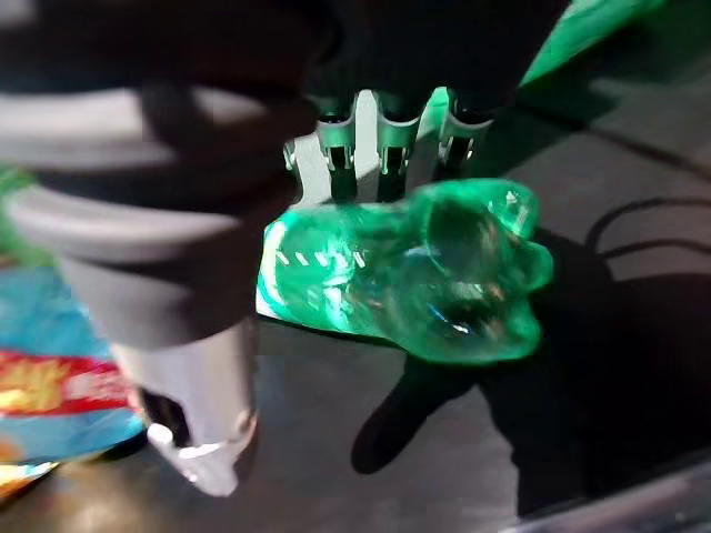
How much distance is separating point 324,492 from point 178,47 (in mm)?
170

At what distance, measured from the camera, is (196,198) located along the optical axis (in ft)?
0.167

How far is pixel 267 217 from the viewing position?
59 mm

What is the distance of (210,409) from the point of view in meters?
0.073

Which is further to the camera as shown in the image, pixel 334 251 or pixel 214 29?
pixel 334 251

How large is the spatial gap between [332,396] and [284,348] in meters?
0.044

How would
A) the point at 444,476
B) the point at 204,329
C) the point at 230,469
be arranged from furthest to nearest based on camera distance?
1. the point at 444,476
2. the point at 230,469
3. the point at 204,329

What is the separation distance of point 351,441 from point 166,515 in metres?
0.109

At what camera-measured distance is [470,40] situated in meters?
0.070

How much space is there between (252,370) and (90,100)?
5.6cm

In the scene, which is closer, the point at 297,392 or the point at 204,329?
the point at 204,329

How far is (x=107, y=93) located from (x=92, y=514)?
0.830ft

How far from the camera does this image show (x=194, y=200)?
51 mm

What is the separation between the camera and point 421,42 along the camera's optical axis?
6.9 centimetres

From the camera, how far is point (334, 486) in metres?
0.158

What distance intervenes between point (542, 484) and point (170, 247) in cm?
14.8

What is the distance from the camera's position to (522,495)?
0.129 metres

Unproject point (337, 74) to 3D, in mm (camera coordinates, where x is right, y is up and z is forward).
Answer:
(0, 44, 75)

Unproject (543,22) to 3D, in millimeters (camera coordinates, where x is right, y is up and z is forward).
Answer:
(41, 52, 70)

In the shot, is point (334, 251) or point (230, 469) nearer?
point (230, 469)

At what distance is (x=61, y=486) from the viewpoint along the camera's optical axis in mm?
226

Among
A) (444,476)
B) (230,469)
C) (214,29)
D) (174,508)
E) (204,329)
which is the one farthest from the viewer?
(174,508)

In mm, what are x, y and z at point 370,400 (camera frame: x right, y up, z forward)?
(16, -57, 171)
